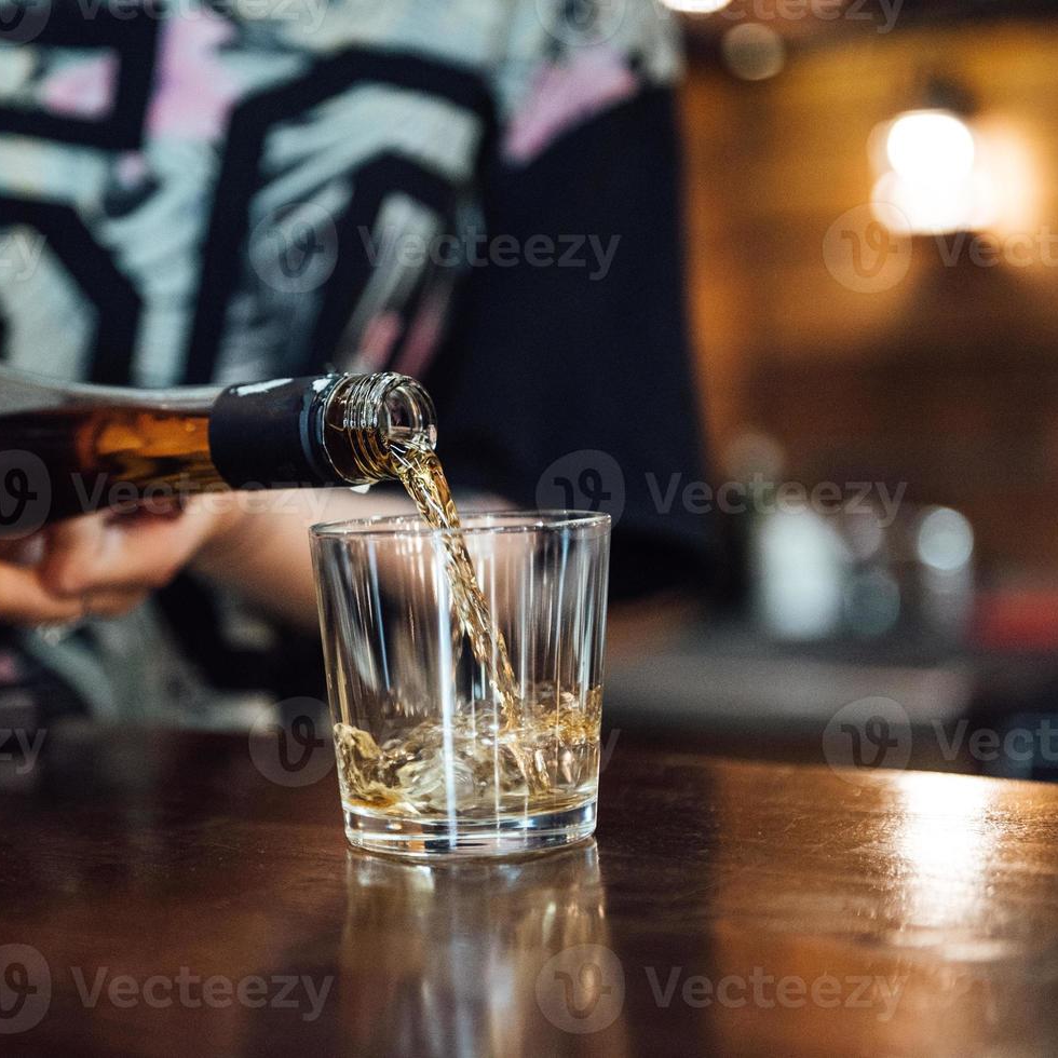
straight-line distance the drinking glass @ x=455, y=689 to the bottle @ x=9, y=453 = 22.6cm
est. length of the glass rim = 8.0cm
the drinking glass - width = 8.8cm
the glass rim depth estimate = 62.4cm
